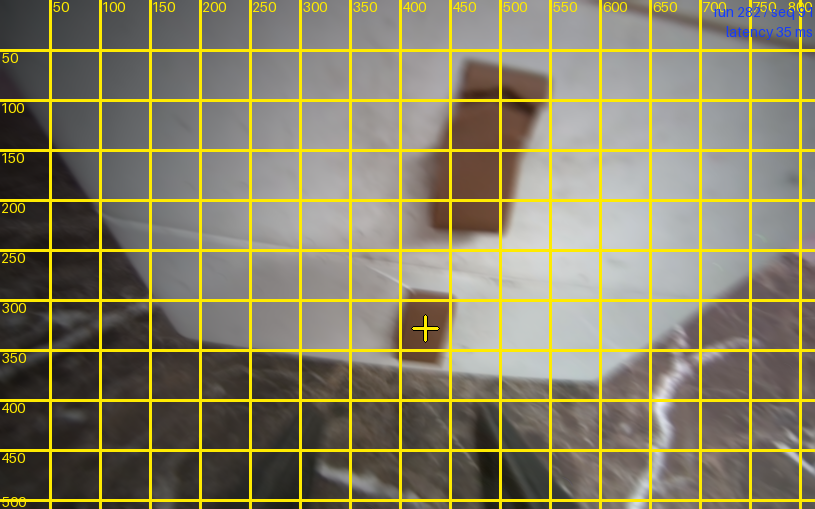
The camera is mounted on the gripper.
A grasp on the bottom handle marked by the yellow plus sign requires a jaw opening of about 2.1 cm.
